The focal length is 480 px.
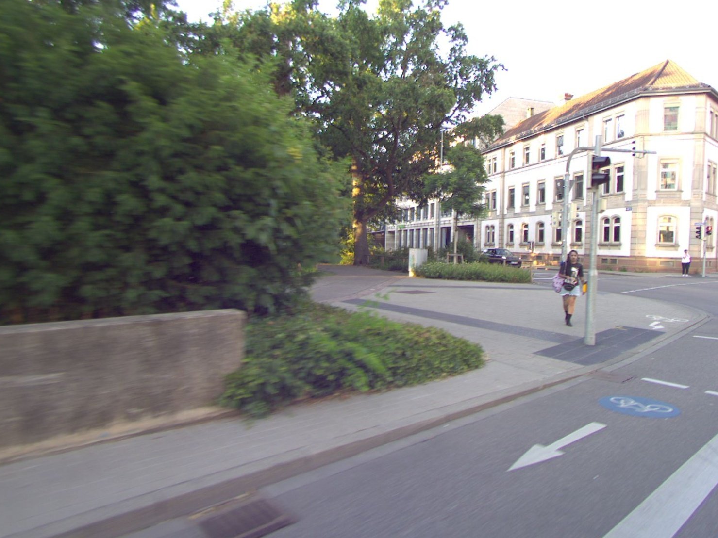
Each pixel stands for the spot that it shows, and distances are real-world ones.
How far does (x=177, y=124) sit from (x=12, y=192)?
1357 mm

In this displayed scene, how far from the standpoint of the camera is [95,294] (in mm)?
4275

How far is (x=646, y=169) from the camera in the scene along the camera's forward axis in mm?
32570

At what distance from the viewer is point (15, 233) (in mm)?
4001

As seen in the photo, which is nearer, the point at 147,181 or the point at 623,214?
the point at 147,181

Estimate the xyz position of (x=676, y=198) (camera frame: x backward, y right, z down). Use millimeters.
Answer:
(-32051, 21801, -4648)

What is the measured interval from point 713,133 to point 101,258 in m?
39.6

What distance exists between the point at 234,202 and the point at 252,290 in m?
1.14

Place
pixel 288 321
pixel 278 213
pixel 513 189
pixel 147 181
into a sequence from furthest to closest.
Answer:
pixel 513 189, pixel 278 213, pixel 288 321, pixel 147 181

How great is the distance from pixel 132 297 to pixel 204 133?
1657mm

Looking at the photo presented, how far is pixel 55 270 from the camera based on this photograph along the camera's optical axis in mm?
4198

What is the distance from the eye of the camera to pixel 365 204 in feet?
115

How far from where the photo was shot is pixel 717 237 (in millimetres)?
33990

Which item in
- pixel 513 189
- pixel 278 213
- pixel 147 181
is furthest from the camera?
pixel 513 189

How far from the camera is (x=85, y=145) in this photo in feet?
14.1

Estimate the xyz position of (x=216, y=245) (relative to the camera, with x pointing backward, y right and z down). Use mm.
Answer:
(-4817, -1401, -230)

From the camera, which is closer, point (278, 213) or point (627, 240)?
point (278, 213)

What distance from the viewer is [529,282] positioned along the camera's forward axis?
19.3 m

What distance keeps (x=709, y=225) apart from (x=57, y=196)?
3563cm

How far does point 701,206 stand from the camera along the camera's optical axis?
103ft

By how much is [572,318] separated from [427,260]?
48.1 feet

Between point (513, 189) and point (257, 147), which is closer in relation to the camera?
point (257, 147)

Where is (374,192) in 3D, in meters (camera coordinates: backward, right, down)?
(-36.99, 1.17, -5.68)
